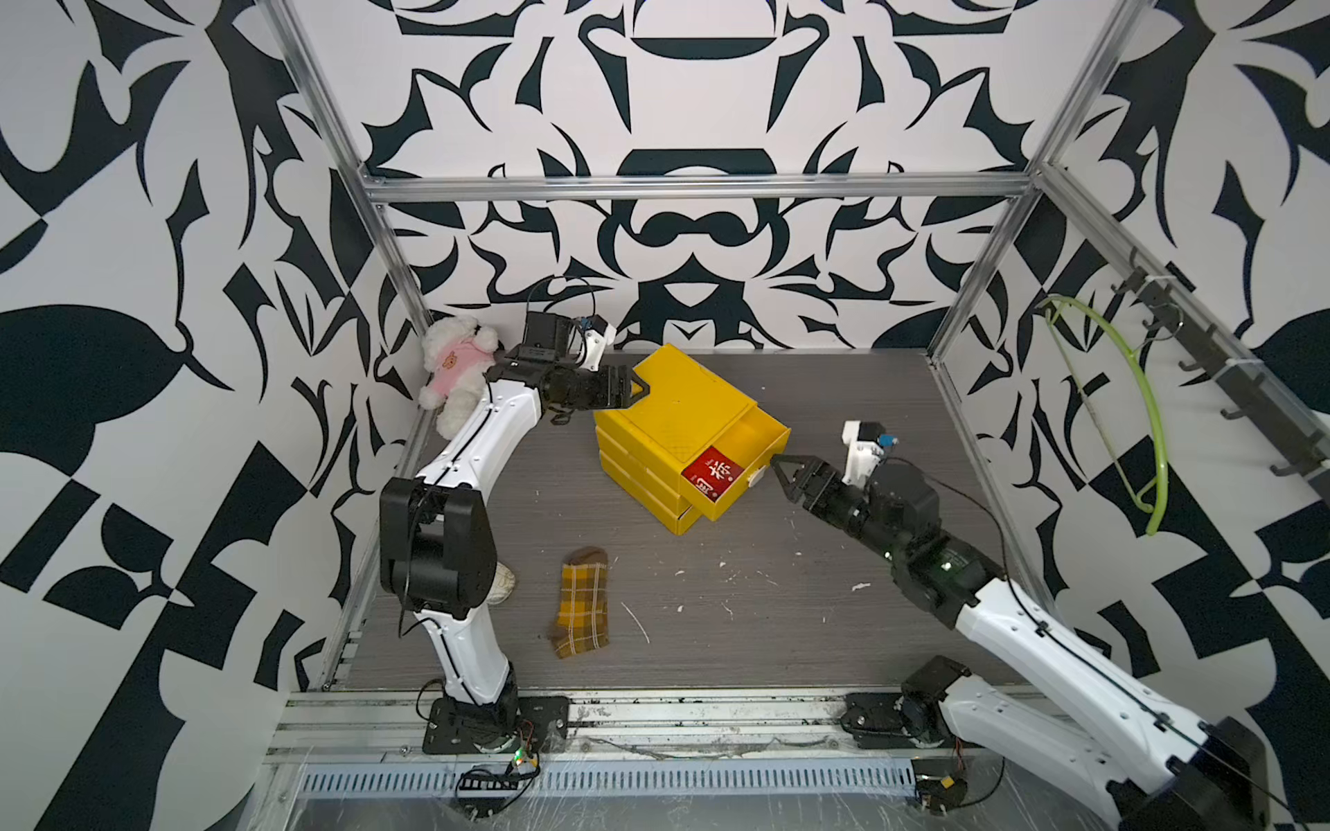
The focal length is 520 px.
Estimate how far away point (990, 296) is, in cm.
108.8
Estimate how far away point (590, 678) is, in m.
0.801
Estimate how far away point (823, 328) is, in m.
1.231
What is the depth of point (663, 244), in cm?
106.2
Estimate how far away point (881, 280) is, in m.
1.128
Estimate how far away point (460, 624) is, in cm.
53.3
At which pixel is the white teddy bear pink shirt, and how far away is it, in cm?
(457, 351), 109.3 cm
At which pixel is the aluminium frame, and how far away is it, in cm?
(1040, 185), 90.5 cm
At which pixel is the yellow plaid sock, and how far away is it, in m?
(582, 625), 0.832 m
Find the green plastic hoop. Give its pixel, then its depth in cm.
(1066, 302), 84.7 cm
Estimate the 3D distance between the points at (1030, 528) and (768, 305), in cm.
66.3
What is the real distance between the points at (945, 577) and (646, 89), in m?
0.806
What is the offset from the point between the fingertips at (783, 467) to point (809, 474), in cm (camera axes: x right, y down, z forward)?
1.2, -0.1, -9.5
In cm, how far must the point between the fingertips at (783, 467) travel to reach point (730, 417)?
12.2
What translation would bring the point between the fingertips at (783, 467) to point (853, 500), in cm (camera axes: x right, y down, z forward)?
6.1, 2.8, -11.2
